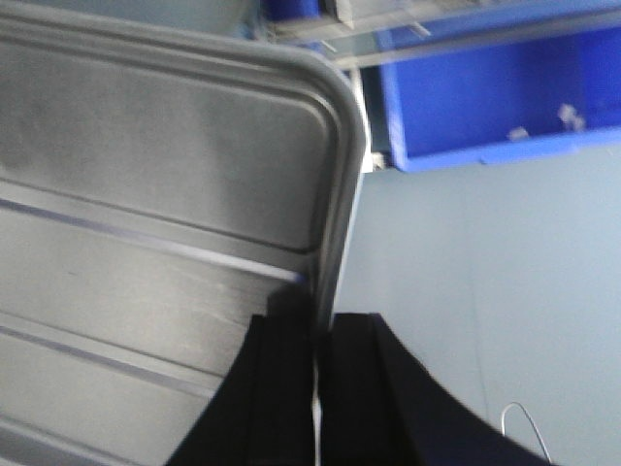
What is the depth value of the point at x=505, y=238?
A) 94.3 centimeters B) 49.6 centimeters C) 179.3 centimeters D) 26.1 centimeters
A)
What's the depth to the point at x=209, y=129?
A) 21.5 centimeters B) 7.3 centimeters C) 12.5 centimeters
C)
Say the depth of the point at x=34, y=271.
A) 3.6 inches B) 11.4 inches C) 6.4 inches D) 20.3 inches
C)
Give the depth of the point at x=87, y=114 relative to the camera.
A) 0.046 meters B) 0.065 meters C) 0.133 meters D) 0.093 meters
C)
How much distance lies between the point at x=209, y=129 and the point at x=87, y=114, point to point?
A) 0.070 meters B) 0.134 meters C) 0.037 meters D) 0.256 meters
C)
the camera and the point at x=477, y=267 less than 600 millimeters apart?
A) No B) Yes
A)
